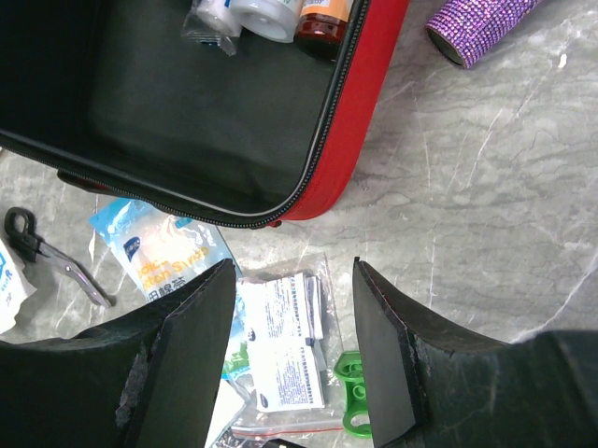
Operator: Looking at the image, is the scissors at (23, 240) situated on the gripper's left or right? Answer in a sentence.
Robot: The lateral correction needed for the scissors at (23, 240) is to the left.
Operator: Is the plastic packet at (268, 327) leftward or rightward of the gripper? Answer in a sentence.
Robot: With respect to the fingers, the plastic packet at (268, 327) is located on the left.
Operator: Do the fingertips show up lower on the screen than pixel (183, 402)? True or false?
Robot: False.
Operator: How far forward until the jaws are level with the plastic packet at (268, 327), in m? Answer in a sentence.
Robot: The remaining forward travel before the fingers are even with the plastic packet at (268, 327) is 0.025 metres.
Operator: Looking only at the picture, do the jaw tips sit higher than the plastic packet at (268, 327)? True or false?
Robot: True.
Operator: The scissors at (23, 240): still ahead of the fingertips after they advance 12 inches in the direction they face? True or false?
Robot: false
